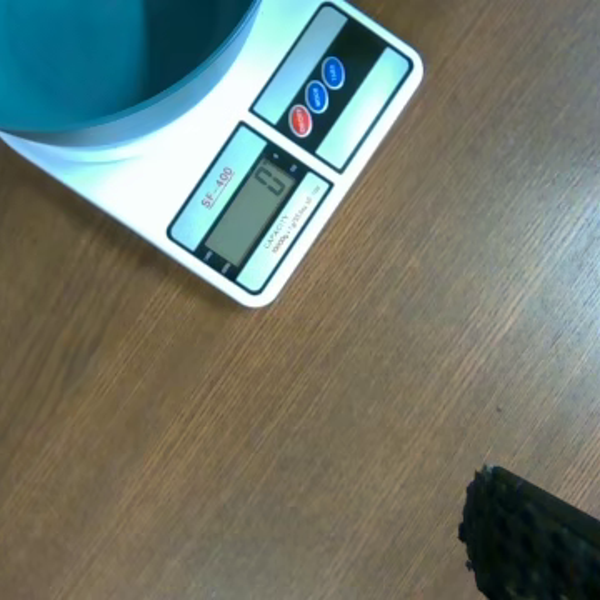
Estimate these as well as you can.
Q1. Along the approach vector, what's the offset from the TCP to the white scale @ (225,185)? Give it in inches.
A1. Approximately 7.6 in.

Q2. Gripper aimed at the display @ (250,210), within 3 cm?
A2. Yes.

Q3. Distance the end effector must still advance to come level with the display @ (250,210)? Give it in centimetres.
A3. Approximately 18.8 cm.

